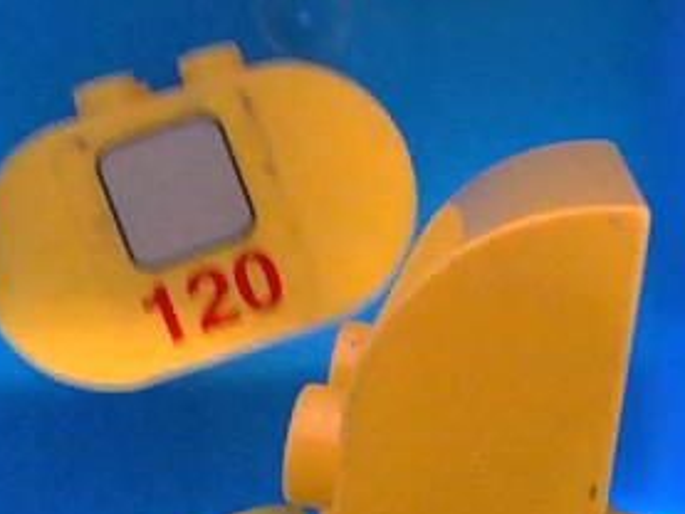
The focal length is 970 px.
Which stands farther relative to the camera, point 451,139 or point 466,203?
point 451,139

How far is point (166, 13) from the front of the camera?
169 mm

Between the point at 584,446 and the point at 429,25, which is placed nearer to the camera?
the point at 584,446

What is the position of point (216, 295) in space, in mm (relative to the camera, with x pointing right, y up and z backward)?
(-18, -5, -140)

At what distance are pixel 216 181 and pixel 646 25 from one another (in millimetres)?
85

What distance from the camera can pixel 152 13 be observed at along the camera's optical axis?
0.553 feet

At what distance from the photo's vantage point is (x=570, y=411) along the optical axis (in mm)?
67

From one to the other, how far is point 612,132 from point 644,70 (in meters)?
0.013

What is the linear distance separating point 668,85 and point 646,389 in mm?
55

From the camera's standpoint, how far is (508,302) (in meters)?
0.066

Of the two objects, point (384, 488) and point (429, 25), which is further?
point (429, 25)

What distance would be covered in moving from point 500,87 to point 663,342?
0.054 m

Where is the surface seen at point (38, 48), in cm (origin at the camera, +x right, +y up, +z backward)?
(-5.2, 3.6, -16.8)

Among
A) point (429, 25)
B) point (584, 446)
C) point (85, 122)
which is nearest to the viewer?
point (584, 446)

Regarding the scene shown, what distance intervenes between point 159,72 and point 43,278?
47 millimetres

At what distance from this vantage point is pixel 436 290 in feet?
0.217

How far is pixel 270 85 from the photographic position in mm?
138

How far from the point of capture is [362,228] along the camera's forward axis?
0.461 ft

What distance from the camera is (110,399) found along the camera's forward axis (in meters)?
0.174

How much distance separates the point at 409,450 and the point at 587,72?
0.121 metres

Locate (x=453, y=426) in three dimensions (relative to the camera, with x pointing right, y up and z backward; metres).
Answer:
(0.008, -0.012, -0.068)

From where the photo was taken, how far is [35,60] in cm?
16.8

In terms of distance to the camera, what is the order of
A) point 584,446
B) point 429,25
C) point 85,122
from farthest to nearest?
point 429,25 → point 85,122 → point 584,446
